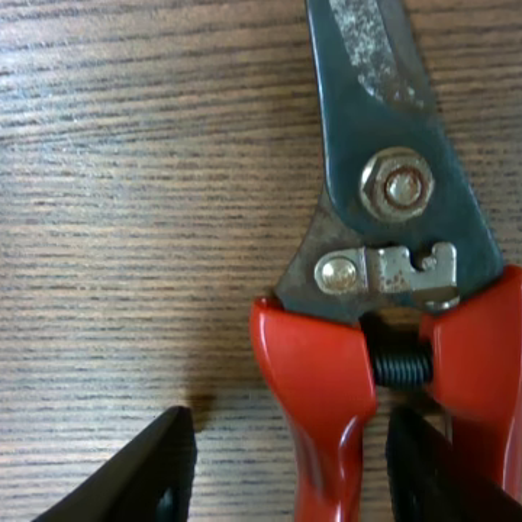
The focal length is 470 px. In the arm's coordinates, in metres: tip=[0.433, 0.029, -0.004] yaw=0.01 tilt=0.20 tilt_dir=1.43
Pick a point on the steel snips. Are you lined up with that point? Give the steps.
Steel snips: at (382, 248)
Spot straight below the gripper: (289, 429)
Offset right in the image ~ 0.015 m
Offset up in the image ~ 0.039 m
Image right, in the arm's axes = (cos(yaw), sin(yaw)) = (cos(0.01), sin(0.01)) = (1.000, 0.010)
Image up, in the arm's axes = (-sin(yaw), cos(yaw)) = (-0.010, 1.000)
Move = offset right * image right + offset up * image up = 0.015 * (1.000, 0.010) + 0.039 * (-0.010, 1.000) = (0.015, 0.039) m
Goal = tip + move = (0.433, 0.029) + (0.015, 0.039) = (0.448, 0.068) m
Distance to move = sqrt(0.015**2 + 0.039**2) = 0.042 m
Lined up (within 0.02 m)? 0.042 >= 0.02, so no
